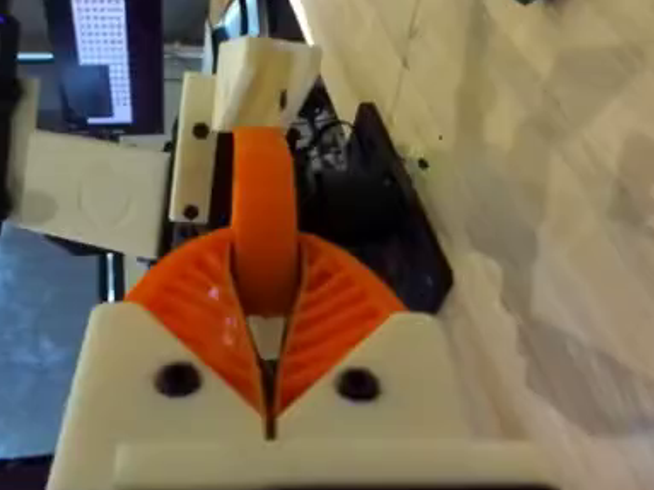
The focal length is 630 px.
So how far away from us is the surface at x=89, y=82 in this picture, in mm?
2054mm
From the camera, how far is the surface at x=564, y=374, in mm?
344mm
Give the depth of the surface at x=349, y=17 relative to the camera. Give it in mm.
602mm
